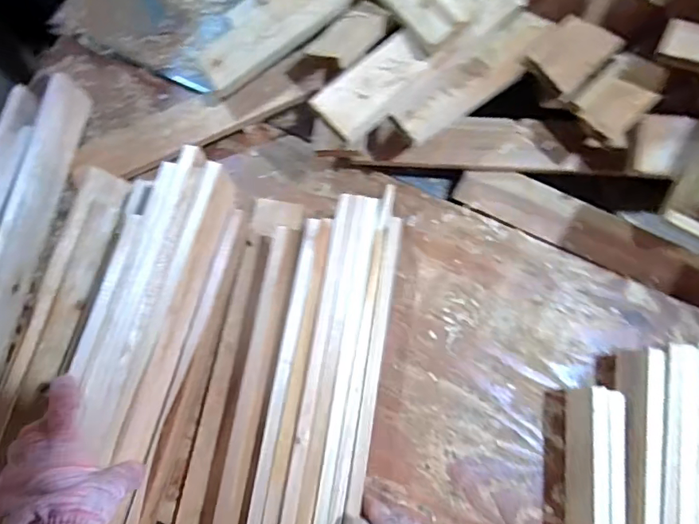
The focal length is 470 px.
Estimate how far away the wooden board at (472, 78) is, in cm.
52.9
